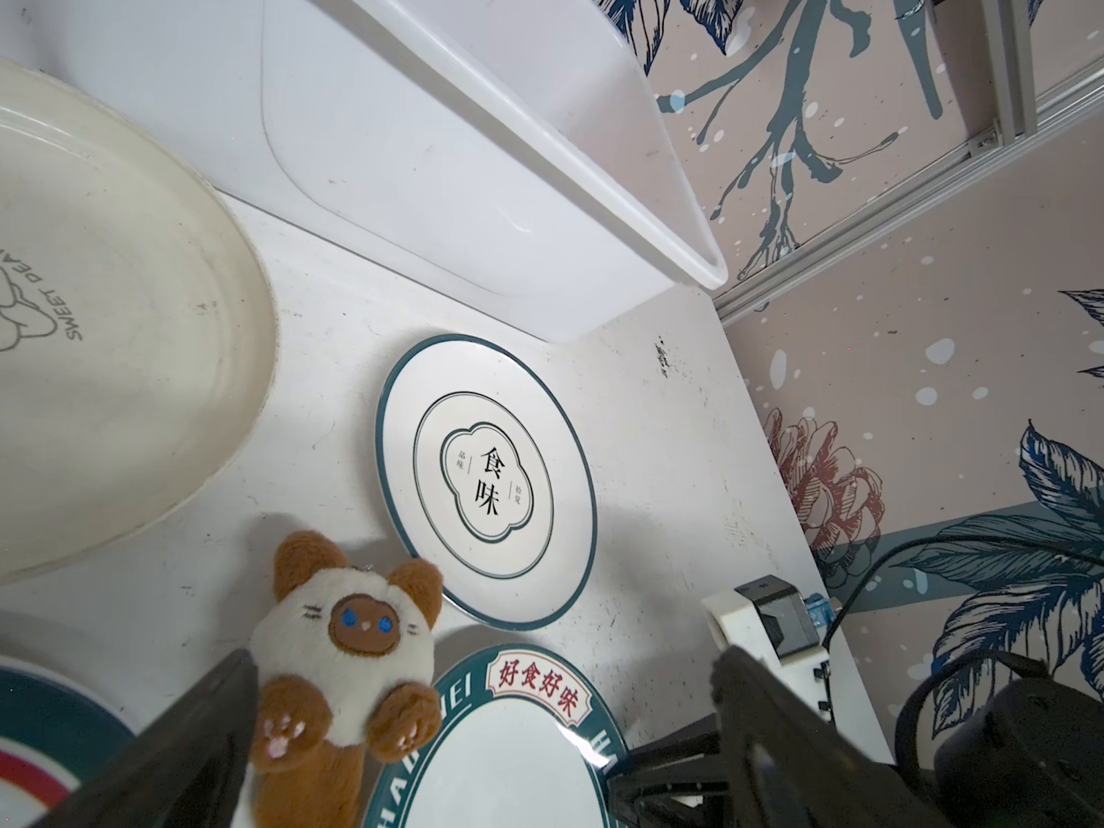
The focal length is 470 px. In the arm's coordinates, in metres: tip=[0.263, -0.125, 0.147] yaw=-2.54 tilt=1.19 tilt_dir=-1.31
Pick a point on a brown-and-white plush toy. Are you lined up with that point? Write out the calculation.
Brown-and-white plush toy: at (341, 645)
Where the gripper would land if lowered vertically: (290, 705)
Gap right in the image: about 0.015 m
Gap up in the image: about 0.019 m
Image right, in the arm's axes = (cos(yaw), sin(yaw)) = (cos(-2.54), sin(-2.54)) = (-0.824, -0.566)
Image up, in the arm's axes = (-sin(yaw), cos(yaw)) = (0.566, -0.824)
Move = gap right * image right + gap up * image up = 0.015 * (-0.824, -0.566) + 0.019 * (0.566, -0.824) = (-0.002, -0.024) m
Target = tip + move = (0.263, -0.125) + (-0.002, -0.024) = (0.261, -0.149) m
Distance to move = sqrt((-0.002)^2 + (-0.024)^2) = 0.024 m
Lined up (within 0.02 m)? 0.024 >= 0.02, so no
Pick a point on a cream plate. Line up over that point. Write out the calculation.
Cream plate: at (52, 306)
Where the gripper would land if lowered vertically: (290, 705)
Gap right in the image: about -0.114 m
Gap up in the image: about 0.127 m
Image right, in the arm's axes = (cos(yaw), sin(yaw)) = (cos(-2.54), sin(-2.54)) = (-0.824, -0.566)
Image up, in the arm's axes = (-sin(yaw), cos(yaw)) = (0.566, -0.824)
Move = gap right * image right + gap up * image up = -0.114 * (-0.824, -0.566) + 0.127 * (0.566, -0.824) = (0.166, -0.040) m
Target = tip + move = (0.263, -0.125) + (0.166, -0.040) = (0.429, -0.165) m
Distance to move = sqrt(0.166^2 + (-0.040)^2) = 0.171 m
Lined up already (within 0.02 m)? 0.171 >= 0.02, so no
